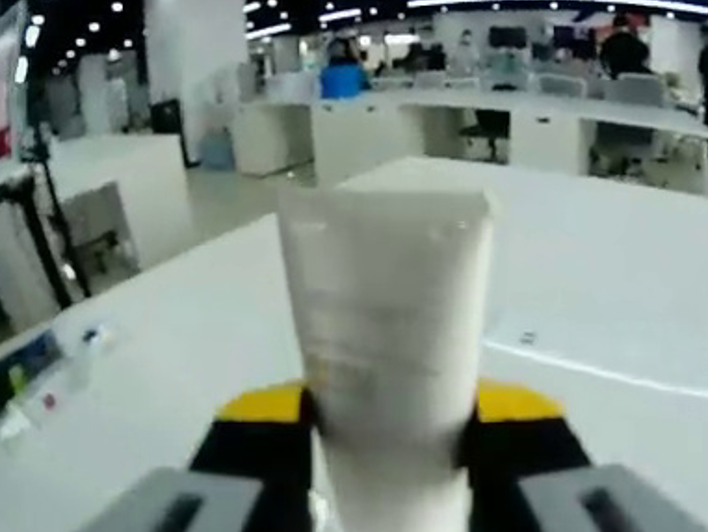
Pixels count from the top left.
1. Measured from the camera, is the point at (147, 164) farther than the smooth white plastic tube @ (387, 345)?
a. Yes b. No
a
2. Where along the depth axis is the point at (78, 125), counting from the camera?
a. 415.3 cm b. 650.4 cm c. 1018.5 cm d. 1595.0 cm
a
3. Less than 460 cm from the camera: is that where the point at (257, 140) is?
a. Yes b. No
a
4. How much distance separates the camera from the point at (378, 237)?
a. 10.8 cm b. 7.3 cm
b
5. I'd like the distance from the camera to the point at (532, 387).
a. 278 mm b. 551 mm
a
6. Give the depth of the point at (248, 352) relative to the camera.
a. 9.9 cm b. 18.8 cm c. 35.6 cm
c
